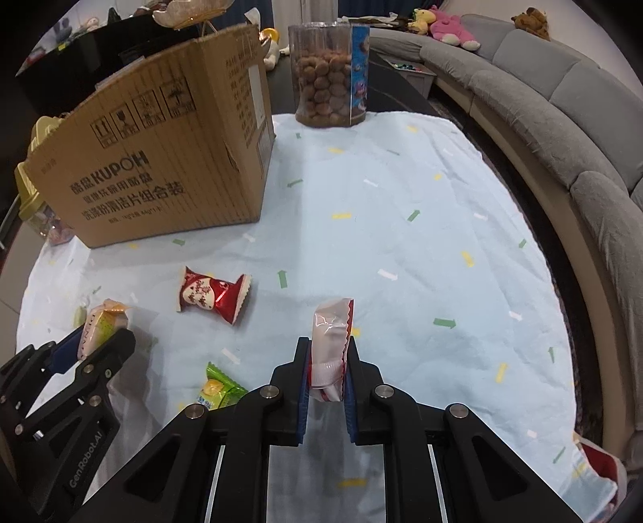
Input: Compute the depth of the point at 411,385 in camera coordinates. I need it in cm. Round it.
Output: 13
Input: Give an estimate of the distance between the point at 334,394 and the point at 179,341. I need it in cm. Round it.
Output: 12
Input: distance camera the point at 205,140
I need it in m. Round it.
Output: 0.12
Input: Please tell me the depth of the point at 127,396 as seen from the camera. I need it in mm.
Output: 127
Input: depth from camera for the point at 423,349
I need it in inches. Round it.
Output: 6
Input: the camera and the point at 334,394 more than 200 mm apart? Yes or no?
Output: No
